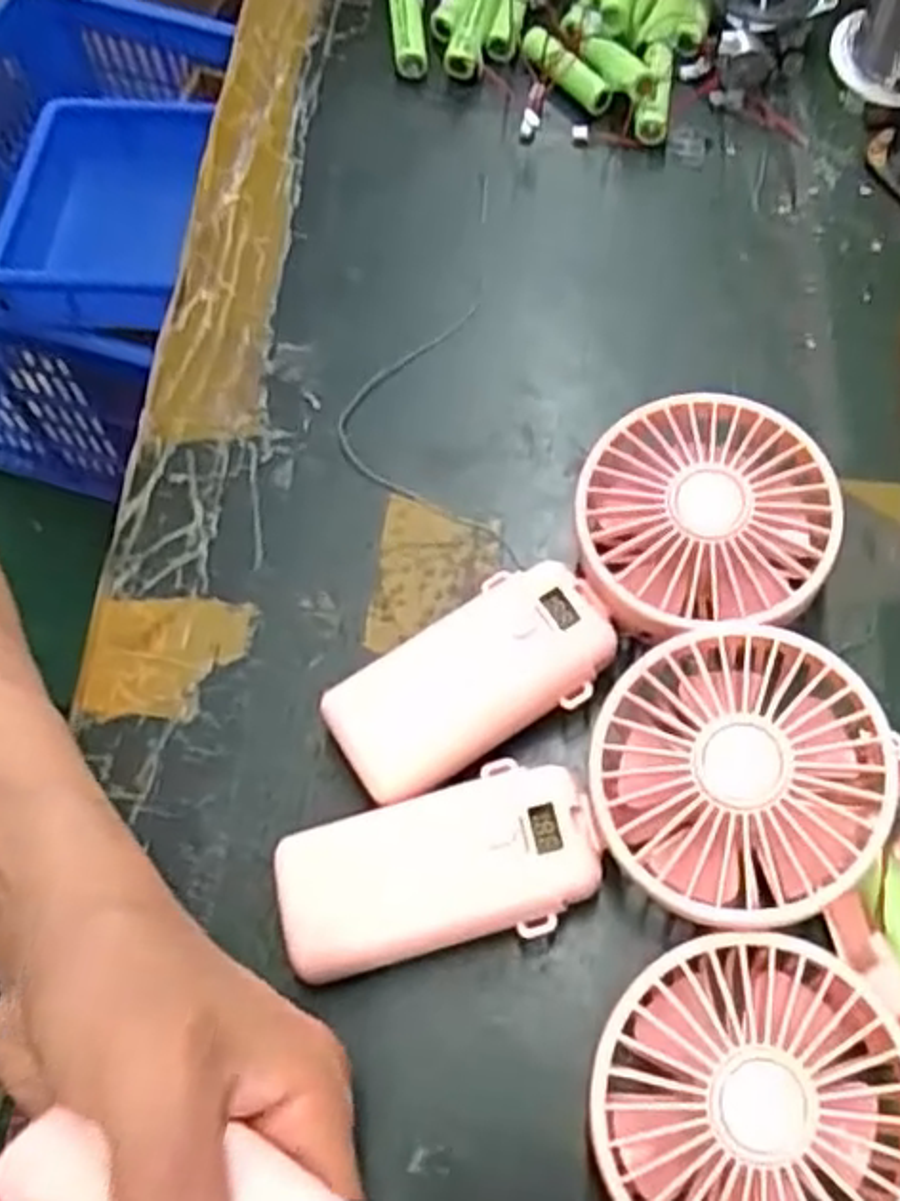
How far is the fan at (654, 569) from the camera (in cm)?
36.0
